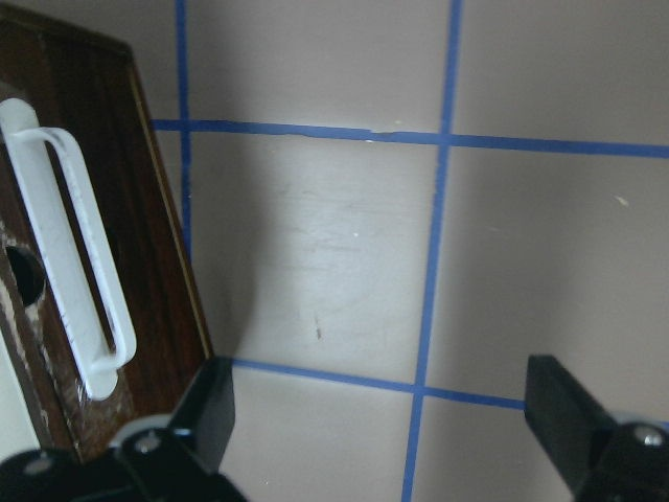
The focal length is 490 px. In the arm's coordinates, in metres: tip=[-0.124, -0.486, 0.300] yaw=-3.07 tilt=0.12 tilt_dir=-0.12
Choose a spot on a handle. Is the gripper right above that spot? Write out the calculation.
Handle: pixel (24, 135)
Going straight down, the gripper lands at: (402, 233)
Gap right in the image ≈ -0.226 m
Gap up in the image ≈ 0.085 m
Image right, in the arm's axes = (cos(yaw), sin(yaw)) = (cos(-3.07), sin(-3.07)) = (-0.997, -0.072)
Image up, in the arm's axes = (-sin(yaw), cos(yaw)) = (0.072, -0.997)
Move = gap right × image right + gap up × image up = -0.226 × (-0.997, -0.072) + 0.085 × (0.072, -0.997) = (0.231, -0.068) m
Target = tip + move = (-0.124, -0.486) + (0.231, -0.068) = (0.107, -0.554) m
Length of the move = √(0.231² + (-0.068)²) = 0.241 m
Lined up (within 0.02 m)? 0.241 ≥ 0.02, so no
